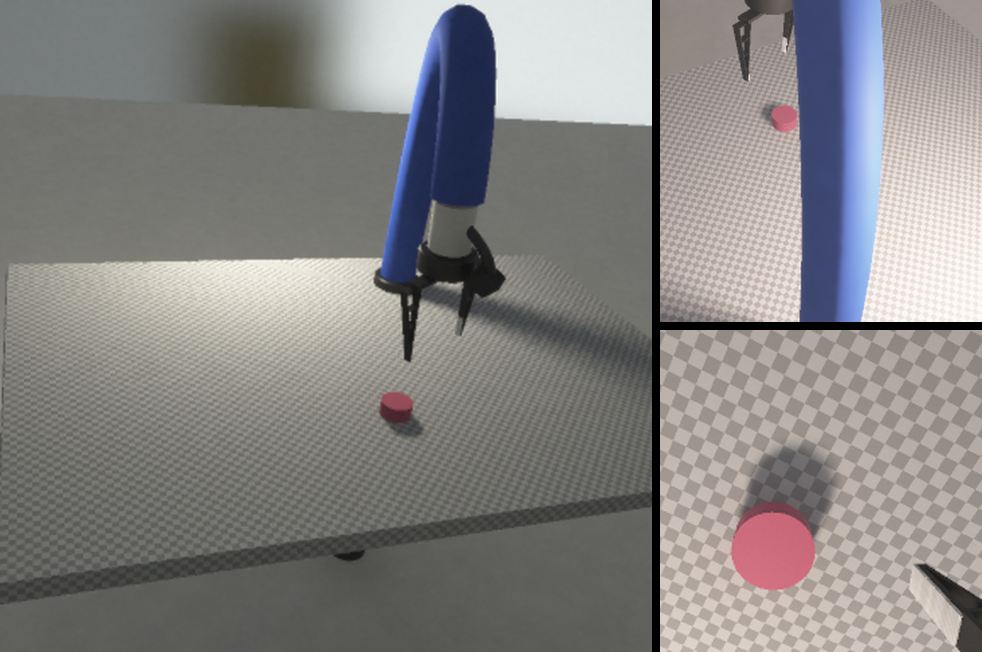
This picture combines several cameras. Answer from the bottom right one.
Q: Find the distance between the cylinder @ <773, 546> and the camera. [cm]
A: 23.4 centimeters
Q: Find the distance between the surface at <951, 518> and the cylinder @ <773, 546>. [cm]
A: 10.7 centimeters
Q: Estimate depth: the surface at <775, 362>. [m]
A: 0.233 meters
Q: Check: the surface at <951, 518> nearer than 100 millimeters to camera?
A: no
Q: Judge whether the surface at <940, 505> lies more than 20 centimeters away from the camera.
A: yes
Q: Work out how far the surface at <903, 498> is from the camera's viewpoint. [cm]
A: 25.9 centimeters
